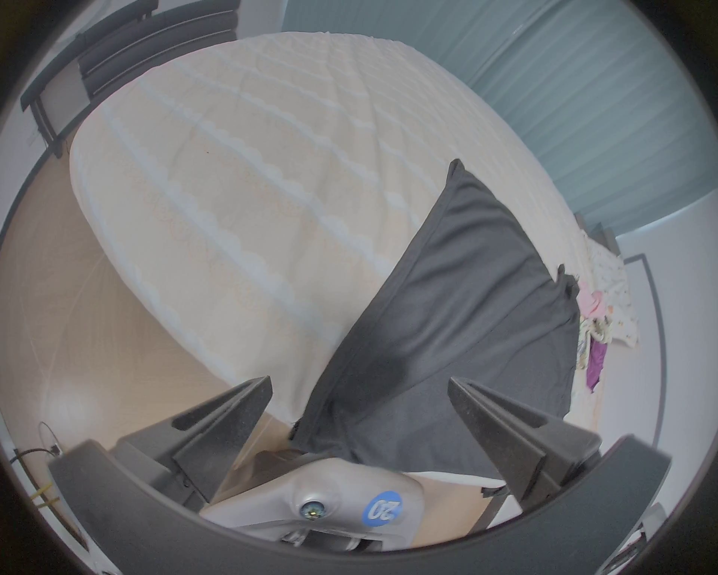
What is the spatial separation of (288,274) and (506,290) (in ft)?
0.960

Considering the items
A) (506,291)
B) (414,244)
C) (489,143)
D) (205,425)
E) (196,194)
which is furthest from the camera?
(489,143)

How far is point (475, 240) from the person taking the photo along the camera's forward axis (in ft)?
0.785

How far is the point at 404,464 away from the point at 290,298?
7.47 inches

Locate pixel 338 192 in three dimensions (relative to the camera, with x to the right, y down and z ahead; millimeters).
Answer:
(-19, -94, 181)

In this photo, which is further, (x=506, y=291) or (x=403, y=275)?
(x=506, y=291)

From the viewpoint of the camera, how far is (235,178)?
5.70 inches

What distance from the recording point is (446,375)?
17.6 centimetres

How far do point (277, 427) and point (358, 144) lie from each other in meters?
0.311

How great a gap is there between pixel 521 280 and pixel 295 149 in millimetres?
383

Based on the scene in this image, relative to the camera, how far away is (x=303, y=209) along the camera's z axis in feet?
0.536

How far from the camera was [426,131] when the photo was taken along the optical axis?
10.77 inches

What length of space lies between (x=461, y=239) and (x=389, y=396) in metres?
0.204

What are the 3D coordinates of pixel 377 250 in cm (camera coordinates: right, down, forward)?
(1.9, -3.5, 18.2)

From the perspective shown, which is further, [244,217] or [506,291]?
[506,291]

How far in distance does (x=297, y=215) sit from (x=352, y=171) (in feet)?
0.279

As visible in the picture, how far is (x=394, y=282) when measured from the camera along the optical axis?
178 mm

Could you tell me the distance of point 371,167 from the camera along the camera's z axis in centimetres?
20.3

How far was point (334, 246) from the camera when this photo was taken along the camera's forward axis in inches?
6.58

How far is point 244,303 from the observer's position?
132 millimetres

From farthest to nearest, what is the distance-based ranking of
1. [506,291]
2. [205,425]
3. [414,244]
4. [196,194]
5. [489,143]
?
[489,143], [506,291], [414,244], [196,194], [205,425]

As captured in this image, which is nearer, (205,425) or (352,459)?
(205,425)

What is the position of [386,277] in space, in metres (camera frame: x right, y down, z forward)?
(0.026, -0.009, 0.178)
